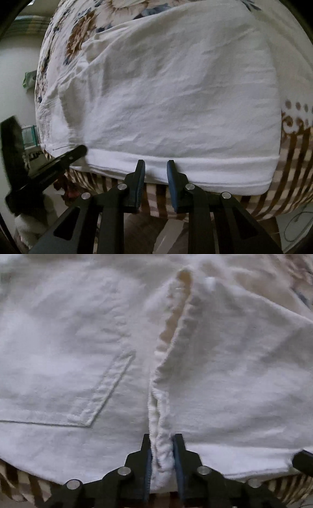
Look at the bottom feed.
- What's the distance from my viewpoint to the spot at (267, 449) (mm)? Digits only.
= 124
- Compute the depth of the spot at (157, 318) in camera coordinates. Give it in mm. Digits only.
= 119
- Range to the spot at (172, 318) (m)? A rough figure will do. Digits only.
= 0.12
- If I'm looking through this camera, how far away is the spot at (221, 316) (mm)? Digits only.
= 122
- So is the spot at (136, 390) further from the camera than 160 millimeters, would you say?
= no
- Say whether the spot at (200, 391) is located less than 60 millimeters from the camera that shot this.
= no
